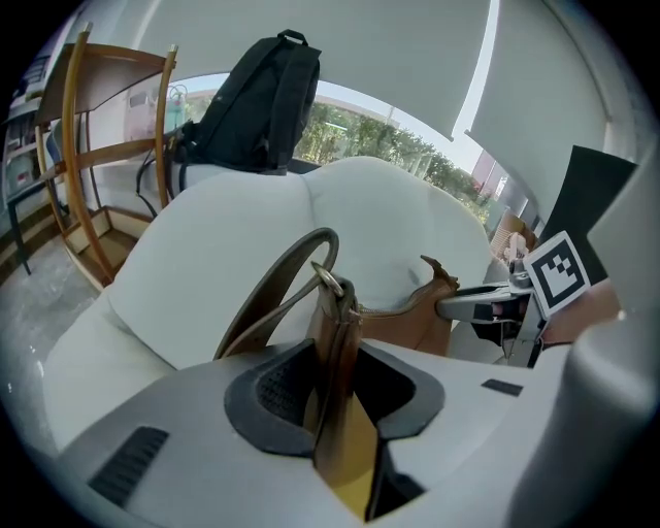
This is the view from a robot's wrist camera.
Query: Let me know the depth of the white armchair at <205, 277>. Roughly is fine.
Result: about 11 centimeters
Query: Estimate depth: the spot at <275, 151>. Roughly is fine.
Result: about 35 centimeters
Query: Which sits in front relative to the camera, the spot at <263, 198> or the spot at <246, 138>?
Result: the spot at <263, 198>
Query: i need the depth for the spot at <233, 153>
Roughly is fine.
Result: about 32 centimeters
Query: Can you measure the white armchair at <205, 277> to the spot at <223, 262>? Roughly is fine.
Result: about 2 centimeters
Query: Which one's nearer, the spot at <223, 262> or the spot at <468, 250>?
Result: the spot at <223, 262>
